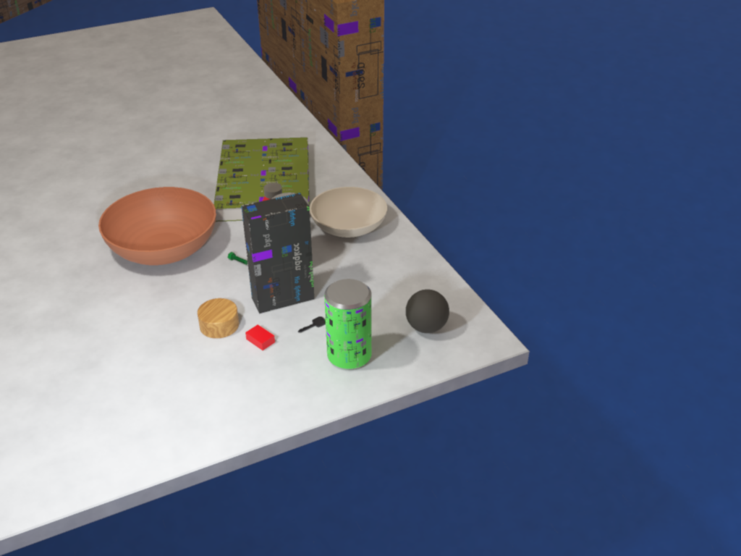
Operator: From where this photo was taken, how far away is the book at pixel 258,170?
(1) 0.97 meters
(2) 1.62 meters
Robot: (2)
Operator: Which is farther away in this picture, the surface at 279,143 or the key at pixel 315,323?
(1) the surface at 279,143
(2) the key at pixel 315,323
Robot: (1)
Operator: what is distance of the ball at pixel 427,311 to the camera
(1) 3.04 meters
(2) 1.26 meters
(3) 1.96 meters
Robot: (2)
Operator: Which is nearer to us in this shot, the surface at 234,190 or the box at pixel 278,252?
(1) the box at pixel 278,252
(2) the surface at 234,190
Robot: (1)
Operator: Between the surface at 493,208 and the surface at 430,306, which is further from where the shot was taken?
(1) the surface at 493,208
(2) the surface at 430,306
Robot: (1)
